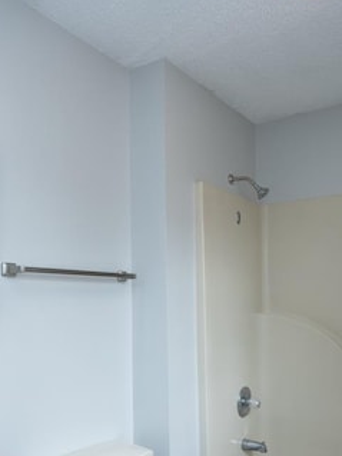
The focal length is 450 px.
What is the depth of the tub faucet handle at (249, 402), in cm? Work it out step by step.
Edges: (242, 386), (258, 408)
True size ≈ 15.6 cm
Apparent size = √((258 − 242)² + (408 − 386)²) = 27 px
Distance = focal length × true size ÷ apparent size = 450 × 15.6 ÷ 27 = 260.0 cm
